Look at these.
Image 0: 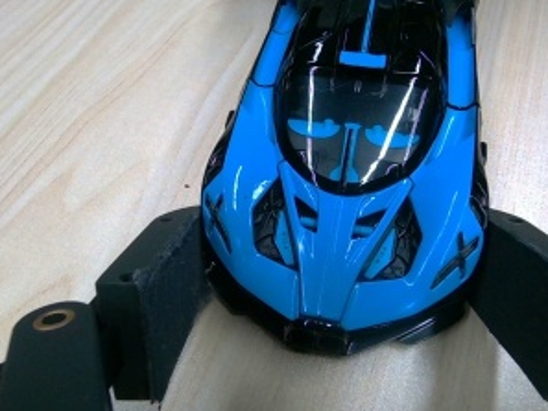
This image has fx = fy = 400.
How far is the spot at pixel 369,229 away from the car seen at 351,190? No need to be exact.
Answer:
9 mm
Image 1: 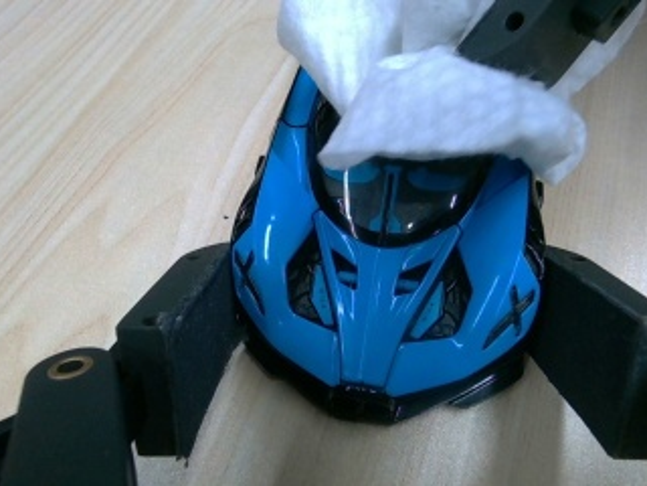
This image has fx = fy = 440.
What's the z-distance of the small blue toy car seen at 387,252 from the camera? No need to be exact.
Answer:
83 mm
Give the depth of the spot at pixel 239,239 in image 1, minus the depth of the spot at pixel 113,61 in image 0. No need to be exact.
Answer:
-69 mm
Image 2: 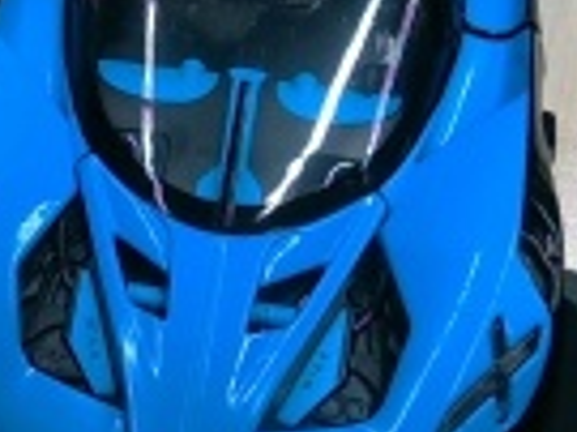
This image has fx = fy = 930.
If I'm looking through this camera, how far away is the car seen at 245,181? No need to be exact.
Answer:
87 mm
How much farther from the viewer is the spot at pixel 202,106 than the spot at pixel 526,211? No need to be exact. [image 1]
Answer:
72 mm
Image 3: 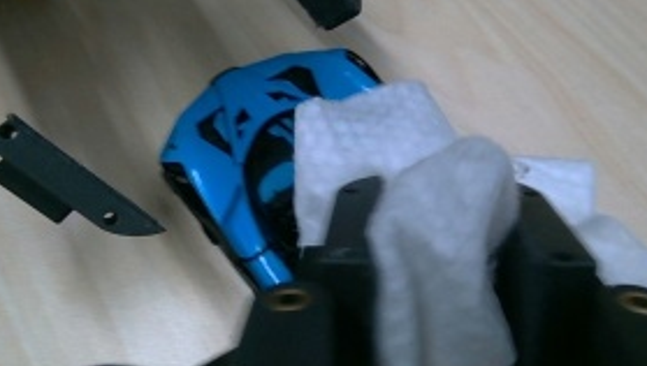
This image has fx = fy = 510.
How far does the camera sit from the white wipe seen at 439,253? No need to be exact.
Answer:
73 mm
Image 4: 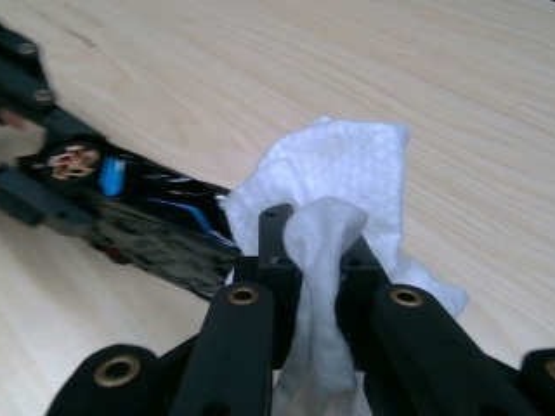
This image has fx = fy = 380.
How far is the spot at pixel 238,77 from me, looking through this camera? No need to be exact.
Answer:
284 mm
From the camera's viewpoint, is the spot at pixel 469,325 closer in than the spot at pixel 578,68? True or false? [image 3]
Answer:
true
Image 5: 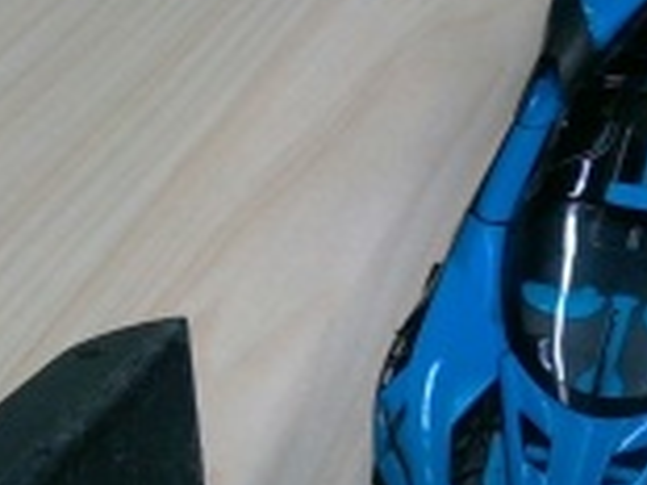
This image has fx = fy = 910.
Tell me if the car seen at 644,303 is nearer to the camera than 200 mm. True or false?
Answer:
true
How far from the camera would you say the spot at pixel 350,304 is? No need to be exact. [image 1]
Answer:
81 mm
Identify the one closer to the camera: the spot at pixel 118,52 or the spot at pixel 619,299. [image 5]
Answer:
the spot at pixel 619,299
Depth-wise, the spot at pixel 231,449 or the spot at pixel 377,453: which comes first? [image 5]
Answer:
the spot at pixel 377,453
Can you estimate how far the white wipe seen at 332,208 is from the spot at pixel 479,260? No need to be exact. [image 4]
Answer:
139 mm
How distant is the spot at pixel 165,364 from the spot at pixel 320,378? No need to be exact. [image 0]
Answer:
41 mm
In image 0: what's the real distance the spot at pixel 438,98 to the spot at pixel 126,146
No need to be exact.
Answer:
99 mm
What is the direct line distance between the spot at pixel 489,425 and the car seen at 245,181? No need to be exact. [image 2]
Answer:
30 mm
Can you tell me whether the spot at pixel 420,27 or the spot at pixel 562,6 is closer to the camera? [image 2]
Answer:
the spot at pixel 420,27
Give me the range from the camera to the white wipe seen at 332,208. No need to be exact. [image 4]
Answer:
88 mm
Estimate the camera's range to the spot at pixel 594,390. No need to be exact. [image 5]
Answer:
130 mm
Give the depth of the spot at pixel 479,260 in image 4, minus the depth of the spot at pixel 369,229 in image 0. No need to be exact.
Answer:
111 mm
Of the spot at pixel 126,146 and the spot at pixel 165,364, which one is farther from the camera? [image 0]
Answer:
the spot at pixel 126,146
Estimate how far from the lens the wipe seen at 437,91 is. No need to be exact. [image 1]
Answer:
65 mm
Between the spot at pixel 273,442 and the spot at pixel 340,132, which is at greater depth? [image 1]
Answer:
the spot at pixel 273,442
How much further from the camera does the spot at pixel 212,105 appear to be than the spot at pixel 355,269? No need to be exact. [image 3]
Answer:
85 mm
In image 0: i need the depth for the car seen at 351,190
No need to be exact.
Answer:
83 mm
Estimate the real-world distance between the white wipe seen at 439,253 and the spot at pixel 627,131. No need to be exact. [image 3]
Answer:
125 mm
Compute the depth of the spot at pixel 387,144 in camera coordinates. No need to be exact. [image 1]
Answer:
65 mm
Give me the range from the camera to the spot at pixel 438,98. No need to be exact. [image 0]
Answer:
90 mm
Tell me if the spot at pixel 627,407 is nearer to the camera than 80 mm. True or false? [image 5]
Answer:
false
